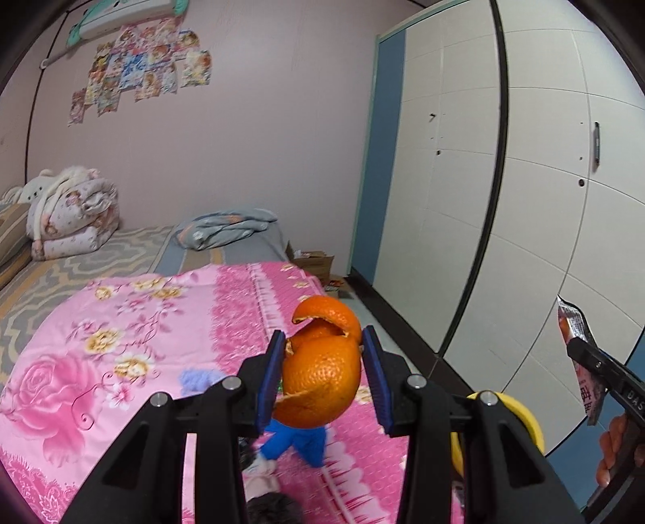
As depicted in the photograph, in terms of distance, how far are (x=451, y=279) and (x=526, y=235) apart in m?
0.43

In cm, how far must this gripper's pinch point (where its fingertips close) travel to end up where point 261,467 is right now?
25.1

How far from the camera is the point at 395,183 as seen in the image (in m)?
1.38

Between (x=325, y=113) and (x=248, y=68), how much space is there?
0.65 metres

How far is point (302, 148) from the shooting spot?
1.55 metres

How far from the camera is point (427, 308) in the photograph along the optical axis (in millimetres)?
1188

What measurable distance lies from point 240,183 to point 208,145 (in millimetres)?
357

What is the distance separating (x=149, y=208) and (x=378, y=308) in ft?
5.79

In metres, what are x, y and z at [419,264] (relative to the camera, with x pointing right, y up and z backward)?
(0.514, 0.051, -1.236)

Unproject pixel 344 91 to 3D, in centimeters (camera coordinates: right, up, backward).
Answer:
(16.3, 131.9, -142.6)

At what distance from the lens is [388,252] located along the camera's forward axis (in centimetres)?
152.2

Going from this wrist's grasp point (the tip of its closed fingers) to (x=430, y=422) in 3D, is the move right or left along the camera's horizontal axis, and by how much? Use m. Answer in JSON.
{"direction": "right", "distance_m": 0.032}

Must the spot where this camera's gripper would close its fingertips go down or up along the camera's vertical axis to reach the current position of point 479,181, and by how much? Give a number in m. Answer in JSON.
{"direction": "up", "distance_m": 0.416}

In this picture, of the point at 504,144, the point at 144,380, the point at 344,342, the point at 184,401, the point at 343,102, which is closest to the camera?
the point at 184,401

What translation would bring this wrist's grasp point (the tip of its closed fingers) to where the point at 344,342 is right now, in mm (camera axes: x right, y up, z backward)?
(10, 5, 24)

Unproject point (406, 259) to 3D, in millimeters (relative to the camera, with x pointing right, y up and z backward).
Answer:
(474, 84, -1339)

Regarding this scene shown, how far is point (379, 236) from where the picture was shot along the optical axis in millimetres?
1591

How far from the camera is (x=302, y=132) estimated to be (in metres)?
1.50

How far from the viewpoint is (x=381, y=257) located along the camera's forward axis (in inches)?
62.64

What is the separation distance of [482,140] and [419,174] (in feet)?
1.45

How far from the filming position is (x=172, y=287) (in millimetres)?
679

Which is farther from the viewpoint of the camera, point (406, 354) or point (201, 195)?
point (201, 195)

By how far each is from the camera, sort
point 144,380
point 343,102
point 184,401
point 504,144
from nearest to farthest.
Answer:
point 184,401, point 144,380, point 504,144, point 343,102

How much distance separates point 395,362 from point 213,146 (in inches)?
67.72

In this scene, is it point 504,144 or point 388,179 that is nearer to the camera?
point 504,144

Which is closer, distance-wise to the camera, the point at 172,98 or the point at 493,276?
the point at 493,276

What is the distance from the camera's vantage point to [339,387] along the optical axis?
9.4cm
